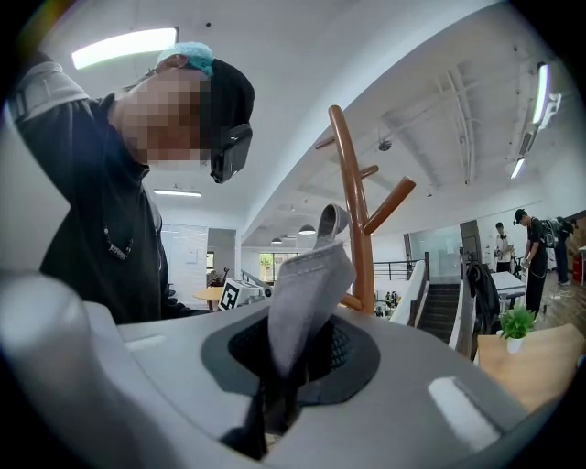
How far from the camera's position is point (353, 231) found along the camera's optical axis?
0.209 metres

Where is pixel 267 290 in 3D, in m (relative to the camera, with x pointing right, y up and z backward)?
(-0.056, -0.120, -0.279)

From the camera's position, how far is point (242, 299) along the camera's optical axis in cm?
22.9

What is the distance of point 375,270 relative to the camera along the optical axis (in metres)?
5.947

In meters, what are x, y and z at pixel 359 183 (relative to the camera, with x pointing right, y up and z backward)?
(0.112, 0.088, -0.218)

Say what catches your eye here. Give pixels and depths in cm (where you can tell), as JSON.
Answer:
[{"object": "brown wooden coat rack", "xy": [352, 201], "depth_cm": 21.6}, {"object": "potted plant", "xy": [515, 321]}, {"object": "grey cap", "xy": [306, 293]}]

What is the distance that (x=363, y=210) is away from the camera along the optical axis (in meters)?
0.207

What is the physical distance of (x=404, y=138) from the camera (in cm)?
195.8

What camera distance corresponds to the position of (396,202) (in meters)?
0.154

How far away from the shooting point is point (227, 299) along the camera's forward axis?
24.6 centimetres

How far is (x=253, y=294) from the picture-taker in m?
0.248
